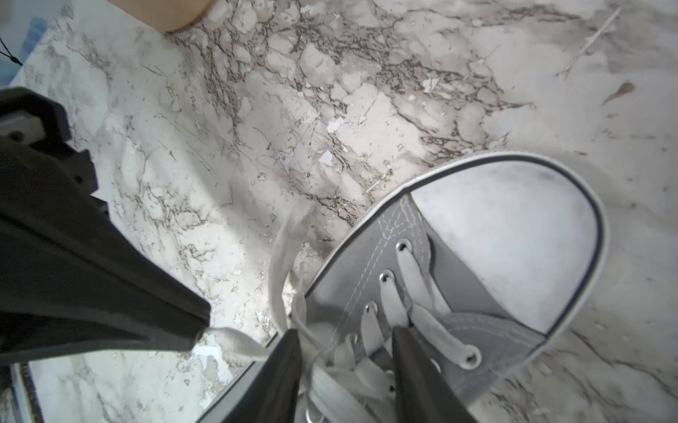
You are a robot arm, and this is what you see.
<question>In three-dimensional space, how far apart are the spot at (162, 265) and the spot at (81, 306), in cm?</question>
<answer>14.1 cm.</answer>
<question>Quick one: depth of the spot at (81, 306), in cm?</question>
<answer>7.2 cm.</answer>
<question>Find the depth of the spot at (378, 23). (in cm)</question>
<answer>17.2 cm.</answer>
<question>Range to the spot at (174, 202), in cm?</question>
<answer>20.2 cm.</answer>
